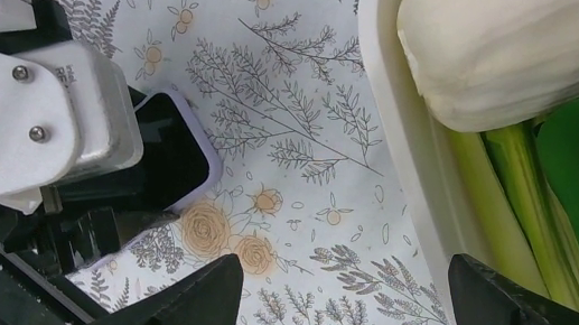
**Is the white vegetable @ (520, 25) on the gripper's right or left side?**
For the white vegetable @ (520, 25), it's right.

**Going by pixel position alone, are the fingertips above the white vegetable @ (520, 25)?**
No.

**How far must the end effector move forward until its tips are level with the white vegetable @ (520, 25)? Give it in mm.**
63 mm or so.

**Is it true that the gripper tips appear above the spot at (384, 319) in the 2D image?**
Yes.

